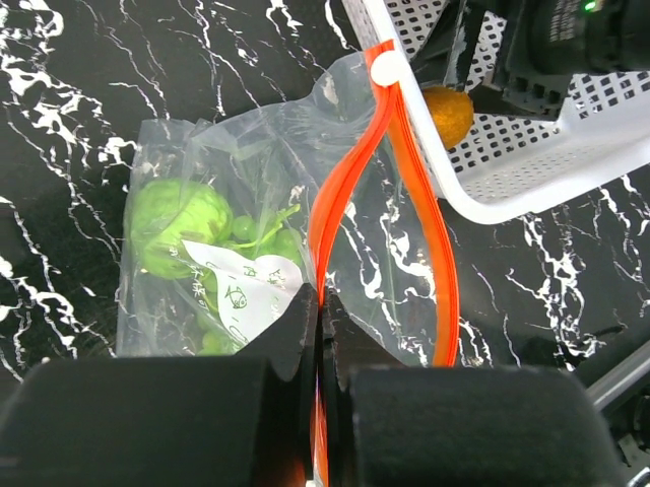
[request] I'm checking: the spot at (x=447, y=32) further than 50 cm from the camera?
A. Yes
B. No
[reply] B. No
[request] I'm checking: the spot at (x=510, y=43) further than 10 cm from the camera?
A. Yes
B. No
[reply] A. Yes
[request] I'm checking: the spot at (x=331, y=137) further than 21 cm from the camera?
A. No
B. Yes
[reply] B. Yes
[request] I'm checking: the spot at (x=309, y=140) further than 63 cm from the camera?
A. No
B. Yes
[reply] A. No
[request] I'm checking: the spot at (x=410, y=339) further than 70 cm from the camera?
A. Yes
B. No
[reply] B. No
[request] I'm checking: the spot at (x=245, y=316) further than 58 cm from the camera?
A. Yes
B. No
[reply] B. No
